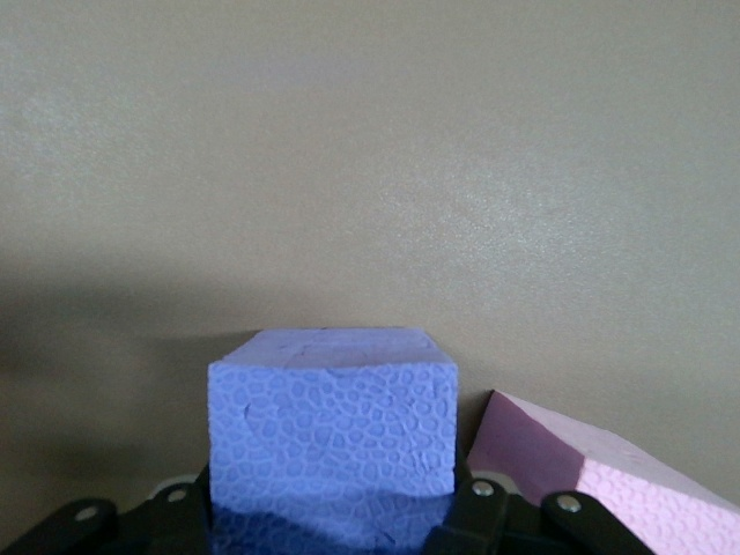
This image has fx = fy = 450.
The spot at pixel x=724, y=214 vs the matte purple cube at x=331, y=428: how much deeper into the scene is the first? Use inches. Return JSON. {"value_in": 3.2}
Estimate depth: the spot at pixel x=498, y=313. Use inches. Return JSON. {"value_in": 6.9}
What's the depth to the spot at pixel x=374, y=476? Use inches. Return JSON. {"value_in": 4.2}
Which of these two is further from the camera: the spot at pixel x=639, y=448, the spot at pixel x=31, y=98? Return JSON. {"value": "spot at pixel x=639, y=448"}
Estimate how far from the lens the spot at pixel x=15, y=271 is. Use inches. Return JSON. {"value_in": 6.1}
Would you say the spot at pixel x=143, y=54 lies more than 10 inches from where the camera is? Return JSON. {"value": false}
